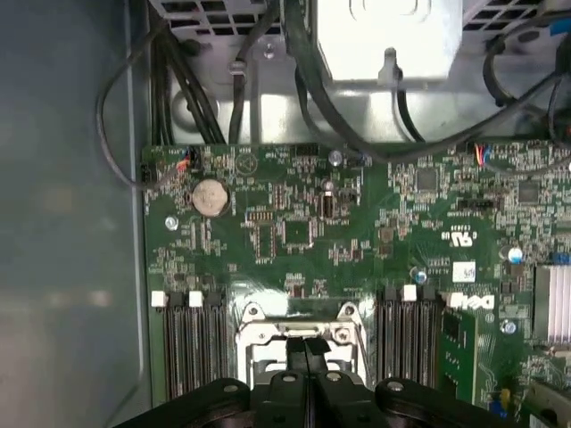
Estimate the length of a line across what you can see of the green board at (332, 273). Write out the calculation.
Physical size: about 22.4 cm
Edge pixels: (147, 268), (533, 279)
Size in pixels = sqrt((533 - 147)^2 + (279 - 268)^2) = 386 px
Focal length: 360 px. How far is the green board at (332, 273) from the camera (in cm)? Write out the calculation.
Depth = focal length * physical size / size in pixels = 360 * 22.4 / 386 = 20.9 cm
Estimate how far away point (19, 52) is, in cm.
11.6
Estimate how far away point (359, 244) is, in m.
0.203
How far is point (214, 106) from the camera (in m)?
0.215
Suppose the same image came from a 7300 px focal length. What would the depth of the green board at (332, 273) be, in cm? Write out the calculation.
Depth = focal length * physical size / size in pixels = 7300 * 22.4 / 386 = 423.6 cm
